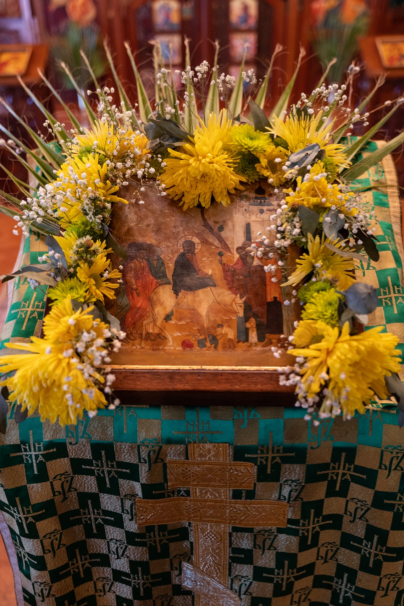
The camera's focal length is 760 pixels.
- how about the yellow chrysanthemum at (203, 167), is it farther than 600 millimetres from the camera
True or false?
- True.
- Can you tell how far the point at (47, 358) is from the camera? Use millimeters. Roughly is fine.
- 738 millimetres.
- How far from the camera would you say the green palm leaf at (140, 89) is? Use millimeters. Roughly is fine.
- 1036 millimetres.
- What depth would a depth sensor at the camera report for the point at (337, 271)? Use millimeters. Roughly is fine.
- 815 millimetres.
